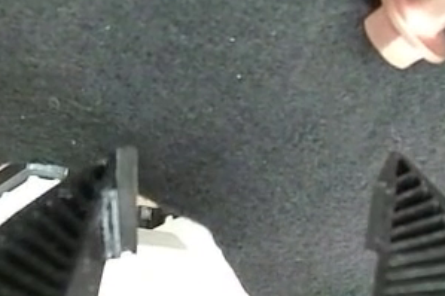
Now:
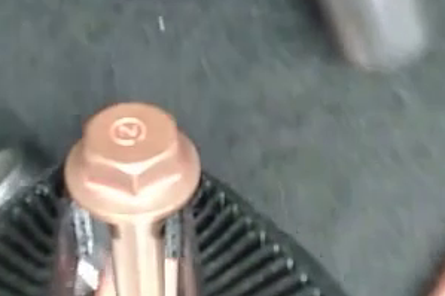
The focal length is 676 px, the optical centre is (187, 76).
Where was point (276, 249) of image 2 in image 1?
on the gripper
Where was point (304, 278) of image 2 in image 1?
on the gripper
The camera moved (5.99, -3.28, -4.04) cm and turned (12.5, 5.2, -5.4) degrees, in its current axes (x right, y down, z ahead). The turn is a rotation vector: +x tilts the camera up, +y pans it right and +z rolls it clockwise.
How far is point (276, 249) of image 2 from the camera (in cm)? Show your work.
Same point in image 1: it moves with the camera, so can't triangulate
Depth by eye ≈ 10.2 cm
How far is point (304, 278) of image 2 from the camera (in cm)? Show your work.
Same point in image 1: it moves with the camera, so can't triangulate
Depth by eye ≈ 9.6 cm
